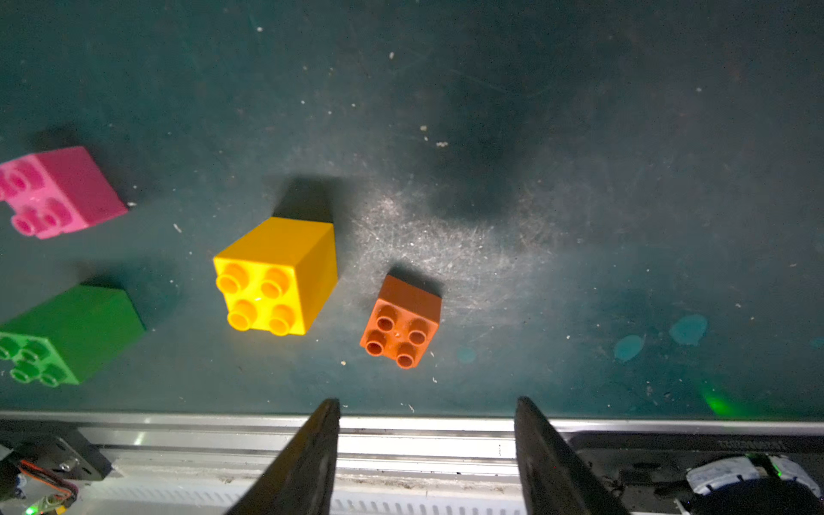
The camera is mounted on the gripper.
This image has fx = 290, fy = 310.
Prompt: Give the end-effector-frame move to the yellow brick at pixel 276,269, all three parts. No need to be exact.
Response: Approximately 53 millimetres to the left, 35 millimetres up and 31 millimetres forward.

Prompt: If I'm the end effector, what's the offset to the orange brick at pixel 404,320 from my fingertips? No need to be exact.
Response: 6 millimetres to the left, 1 millimetre up and 46 millimetres forward to reach the orange brick at pixel 404,320.

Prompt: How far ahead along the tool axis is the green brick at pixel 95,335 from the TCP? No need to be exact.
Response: Still 60 millimetres.

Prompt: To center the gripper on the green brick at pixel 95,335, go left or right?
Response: Left, I think.

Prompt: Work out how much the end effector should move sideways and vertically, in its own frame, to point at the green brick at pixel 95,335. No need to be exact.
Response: To center the green brick at pixel 95,335 on the tool axis, the gripper moves 178 millimetres to the left and 21 millimetres down.

